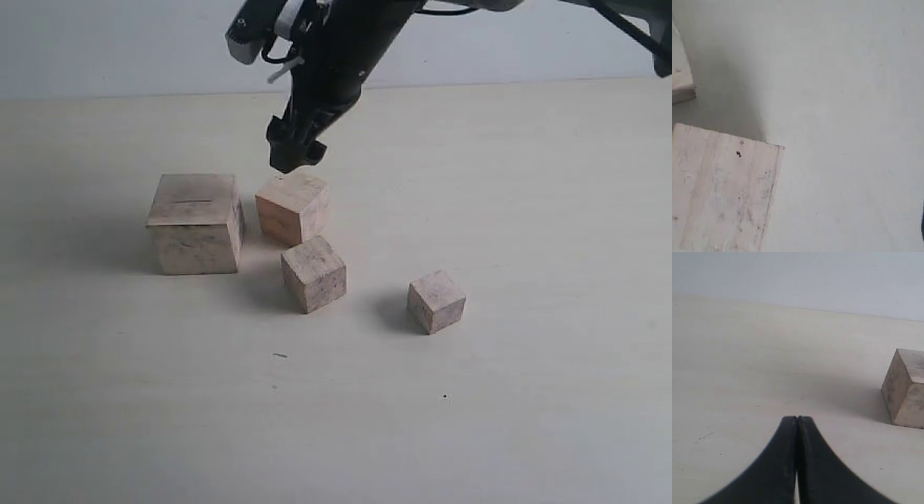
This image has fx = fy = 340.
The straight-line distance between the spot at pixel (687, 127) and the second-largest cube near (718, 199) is 0.037 meters.
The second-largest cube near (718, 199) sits 0.164 meters from the camera.
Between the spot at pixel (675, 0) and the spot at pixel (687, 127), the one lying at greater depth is the spot at pixel (675, 0).
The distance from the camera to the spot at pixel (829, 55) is 0.263 meters.
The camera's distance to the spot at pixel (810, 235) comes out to 0.247 meters.
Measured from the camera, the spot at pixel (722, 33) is 0.247 meters away.
